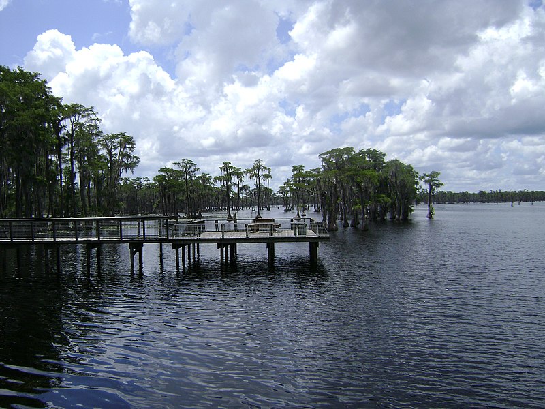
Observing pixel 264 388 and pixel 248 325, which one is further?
pixel 248 325

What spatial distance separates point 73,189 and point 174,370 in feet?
188

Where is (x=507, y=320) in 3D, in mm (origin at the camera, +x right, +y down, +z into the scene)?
(10011, 4911, 15953)

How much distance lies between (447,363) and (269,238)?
18.2 metres

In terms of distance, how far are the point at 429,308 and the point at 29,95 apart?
45.3 m

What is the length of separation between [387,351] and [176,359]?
23.5 ft

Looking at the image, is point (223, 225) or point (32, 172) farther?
point (32, 172)

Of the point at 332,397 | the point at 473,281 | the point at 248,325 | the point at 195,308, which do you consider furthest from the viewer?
the point at 473,281

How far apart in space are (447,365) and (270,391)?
5.72 m

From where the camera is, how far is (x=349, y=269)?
2841 centimetres

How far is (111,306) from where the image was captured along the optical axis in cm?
1928

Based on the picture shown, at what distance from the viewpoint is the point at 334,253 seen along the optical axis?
3681 cm

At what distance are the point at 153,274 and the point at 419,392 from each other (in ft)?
72.1

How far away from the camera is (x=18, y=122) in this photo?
125 ft

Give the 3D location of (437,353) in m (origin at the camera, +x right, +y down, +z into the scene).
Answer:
(5.54, 5.02, 12.64)

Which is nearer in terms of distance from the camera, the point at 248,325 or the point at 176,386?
the point at 176,386

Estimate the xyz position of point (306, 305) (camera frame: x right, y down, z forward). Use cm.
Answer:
(169, 503, 1878)

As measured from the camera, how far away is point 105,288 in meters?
23.5

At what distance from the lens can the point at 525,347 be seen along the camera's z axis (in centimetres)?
1298

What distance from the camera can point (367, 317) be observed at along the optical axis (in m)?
16.5

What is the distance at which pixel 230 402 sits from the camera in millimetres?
9789

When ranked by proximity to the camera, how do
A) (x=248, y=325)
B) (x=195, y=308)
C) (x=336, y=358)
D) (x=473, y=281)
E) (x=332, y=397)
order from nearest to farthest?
(x=332, y=397)
(x=336, y=358)
(x=248, y=325)
(x=195, y=308)
(x=473, y=281)

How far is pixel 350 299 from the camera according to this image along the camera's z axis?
19656 millimetres
